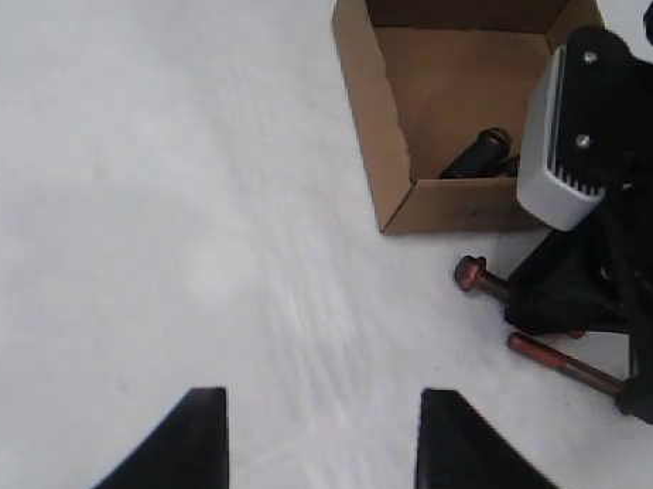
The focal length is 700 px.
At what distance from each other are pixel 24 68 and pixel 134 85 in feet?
0.179

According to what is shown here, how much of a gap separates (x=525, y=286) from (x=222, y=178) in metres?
0.160

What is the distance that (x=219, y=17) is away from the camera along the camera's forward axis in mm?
407

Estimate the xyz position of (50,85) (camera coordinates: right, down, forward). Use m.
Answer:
(-0.142, -0.082, 0.359)

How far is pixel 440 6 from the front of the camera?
429 millimetres

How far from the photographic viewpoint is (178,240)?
34.0cm

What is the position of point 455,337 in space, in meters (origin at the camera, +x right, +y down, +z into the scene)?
(0.066, 0.047, 0.354)

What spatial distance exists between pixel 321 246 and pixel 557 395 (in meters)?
0.140

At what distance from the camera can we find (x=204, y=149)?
0.366m

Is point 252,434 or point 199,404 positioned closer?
point 199,404

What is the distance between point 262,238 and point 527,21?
0.778ft

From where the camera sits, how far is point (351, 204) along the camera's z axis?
1.225 ft

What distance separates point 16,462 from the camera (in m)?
0.281

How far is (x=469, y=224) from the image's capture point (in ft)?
1.222

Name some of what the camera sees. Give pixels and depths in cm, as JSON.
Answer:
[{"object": "box", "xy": [375, 99], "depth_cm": 36.9}]

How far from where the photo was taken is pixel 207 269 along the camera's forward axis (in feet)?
1.104

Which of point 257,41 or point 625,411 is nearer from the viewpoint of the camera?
point 625,411
